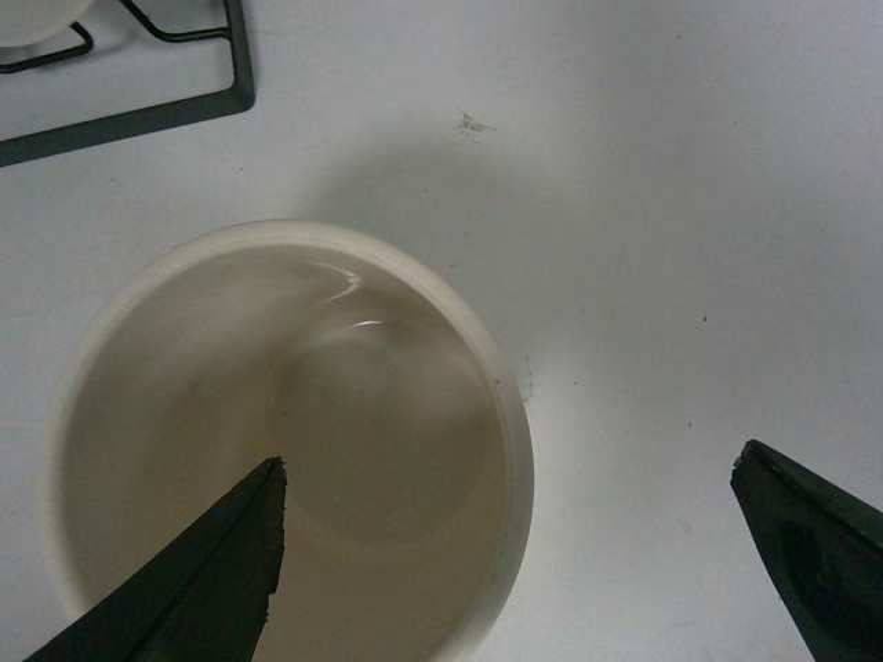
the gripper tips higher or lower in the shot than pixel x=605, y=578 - higher
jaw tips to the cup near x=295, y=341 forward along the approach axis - 8.6 centimetres
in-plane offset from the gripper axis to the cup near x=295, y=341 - 5.8 centimetres to the left / 2.5 centimetres down
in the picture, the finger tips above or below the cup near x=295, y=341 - below
